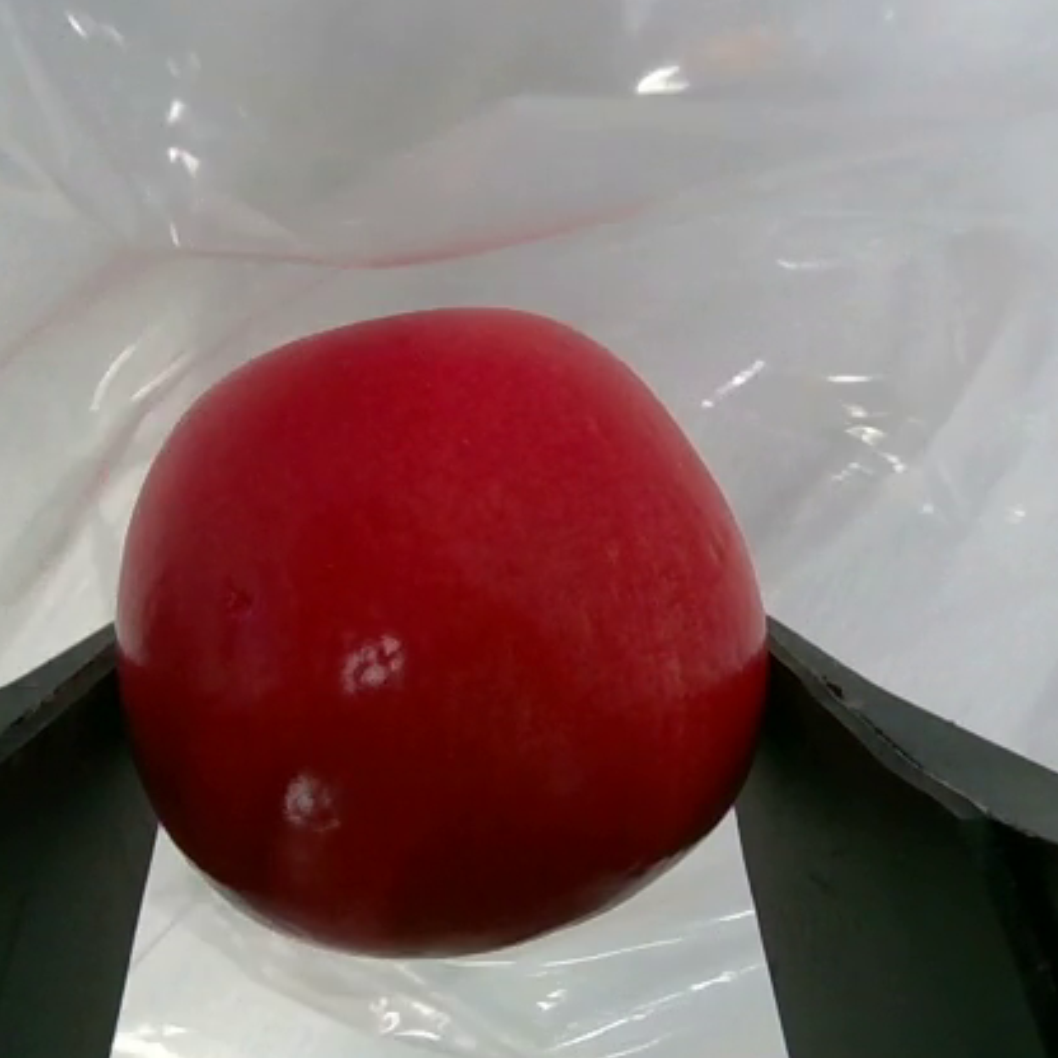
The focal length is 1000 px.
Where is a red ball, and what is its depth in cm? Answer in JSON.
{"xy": [443, 659], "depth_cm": 9.5}
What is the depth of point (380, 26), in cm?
21.3
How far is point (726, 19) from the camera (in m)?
0.221
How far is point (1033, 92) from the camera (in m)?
0.231
